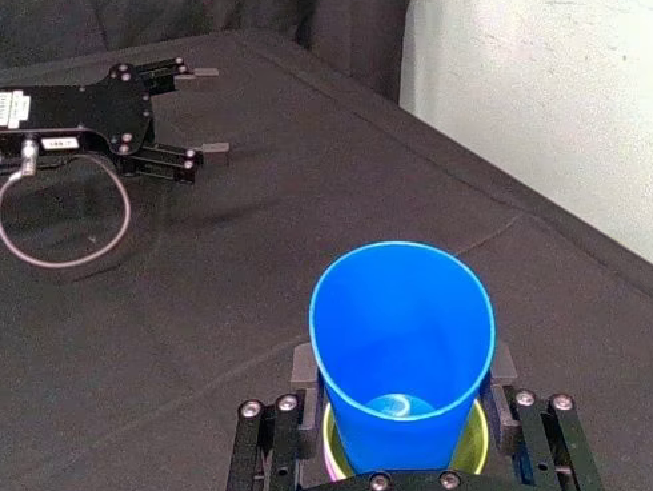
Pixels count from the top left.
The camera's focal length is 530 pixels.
(1) How far away from the viewer does the spot at 201,118 sit? Tell me briefly.
Solution: Its depth is about 59.7 cm.
(2) How far away from the viewer does the spot at 64,460 sit? Tell me briefly.
Solution: Its depth is about 29.8 cm.
(3) How far away from the viewer does the spot at 208,427 sit? Tell me briefly.
Solution: Its depth is about 30.9 cm.
(4) How far away from the viewer does the spot at 375,8 sit? Tell me briefly.
Solution: Its depth is about 81.0 cm.
(5) How far away from the viewer does the spot at 632,232 sit? Tell me briefly.
Solution: Its depth is about 68.9 cm.
(6) How far away from the viewer does the spot at 651,366 sit? Tell me briefly.
Solution: Its depth is about 32.7 cm.
(7) What is the depth value of the spot at 517,15? Tell me briefly.
Solution: Roughly 73.3 cm from the viewpoint.
(8) how far is the spot at 517,15 from the spot at 208,427 in real life
Tell me briefly.
Solution: My estimate is 70.2 cm.
